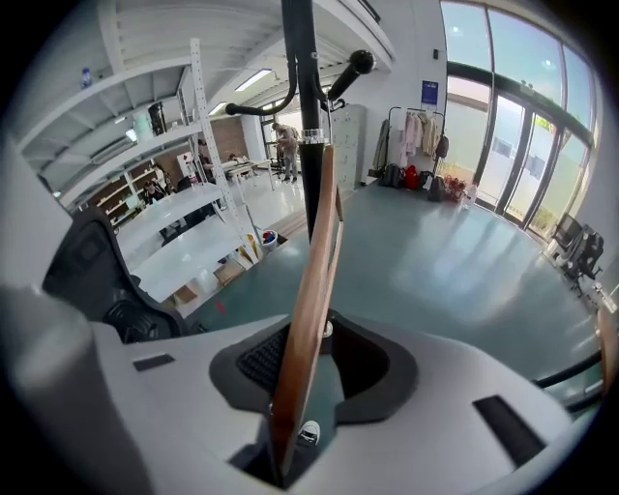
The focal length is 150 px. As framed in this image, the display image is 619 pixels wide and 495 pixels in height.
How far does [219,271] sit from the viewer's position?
130.4 centimetres

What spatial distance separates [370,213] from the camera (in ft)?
6.32

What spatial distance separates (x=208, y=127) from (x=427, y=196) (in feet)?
10.57

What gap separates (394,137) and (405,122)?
419mm

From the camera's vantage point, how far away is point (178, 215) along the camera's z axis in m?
0.76

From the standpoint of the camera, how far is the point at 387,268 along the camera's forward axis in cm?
121.2

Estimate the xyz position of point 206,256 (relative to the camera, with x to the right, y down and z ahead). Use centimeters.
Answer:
(-82.2, 8.9, 101.4)

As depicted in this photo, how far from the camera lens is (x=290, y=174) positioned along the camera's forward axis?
3960 mm

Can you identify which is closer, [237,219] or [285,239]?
[237,219]

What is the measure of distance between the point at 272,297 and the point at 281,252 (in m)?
0.51

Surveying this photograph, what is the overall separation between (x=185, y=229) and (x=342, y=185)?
3.32 meters

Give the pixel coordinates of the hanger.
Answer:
[312, 290]

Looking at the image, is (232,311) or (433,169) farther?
(433,169)

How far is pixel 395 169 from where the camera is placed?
240.1 cm

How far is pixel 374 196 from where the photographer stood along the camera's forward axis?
2.33m

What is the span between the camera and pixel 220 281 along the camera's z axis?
1228 millimetres

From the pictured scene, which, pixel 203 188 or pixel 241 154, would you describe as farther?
pixel 241 154

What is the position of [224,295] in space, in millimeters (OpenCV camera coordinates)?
(-738, 431, 1122)
